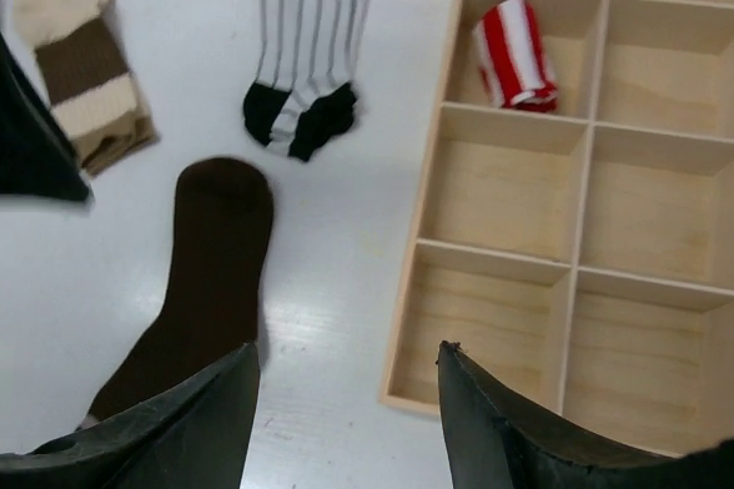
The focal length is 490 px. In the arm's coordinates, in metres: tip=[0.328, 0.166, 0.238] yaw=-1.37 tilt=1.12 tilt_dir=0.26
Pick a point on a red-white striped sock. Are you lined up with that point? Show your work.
Red-white striped sock: pixel (516, 67)
Going straight down, the gripper lands at: (388, 389)
Gap right in the image ≈ 0.097 m
Gap up in the image ≈ 0.233 m
Image right, in the arm's axes = (cos(yaw), sin(yaw)) = (cos(-1.37), sin(-1.37)) = (0.199, -0.980)
Image up, in the arm's axes = (-sin(yaw), cos(yaw)) = (0.980, 0.199)
Move = gap right × image right + gap up × image up = 0.097 × (0.199, -0.980) + 0.233 × (0.980, 0.199) = (0.248, -0.049) m
Goal = tip + move = (0.328, 0.166) + (0.248, -0.049) = (0.576, 0.117) m
Distance to move = √(0.248² + (-0.049)²) = 0.253 m
Lined up (within 0.02 m)? 0.253 ≥ 0.02, so no
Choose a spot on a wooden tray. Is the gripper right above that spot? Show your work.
Wooden tray: pixel (516, 268)
Going straight down, the gripper lands at: (388, 389)
Gap right in the image ≈ 0.090 m
Gap up in the image ≈ 0.085 m
Image right, in the arm's axes = (cos(yaw), sin(yaw)) = (cos(-1.37), sin(-1.37)) = (0.199, -0.980)
Image up, in the arm's axes = (-sin(yaw), cos(yaw)) = (0.980, 0.199)
Move = gap right × image right + gap up × image up = 0.090 × (0.199, -0.980) + 0.085 × (0.980, 0.199) = (0.101, -0.071) m
Goal = tip + move = (0.328, 0.166) + (0.101, -0.071) = (0.429, 0.095) m
Distance to move = √(0.101² + (-0.071)²) = 0.123 m
Lined up (within 0.02 m)? 0.123 ≥ 0.02, so no
